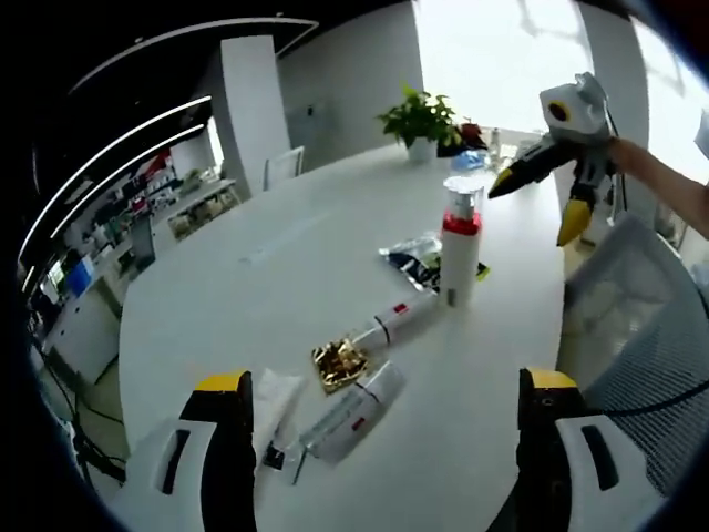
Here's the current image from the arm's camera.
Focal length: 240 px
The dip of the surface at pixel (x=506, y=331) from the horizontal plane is 0°.
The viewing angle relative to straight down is 55°.
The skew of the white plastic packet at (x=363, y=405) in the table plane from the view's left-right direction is 45°.
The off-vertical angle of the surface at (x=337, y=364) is 88°.
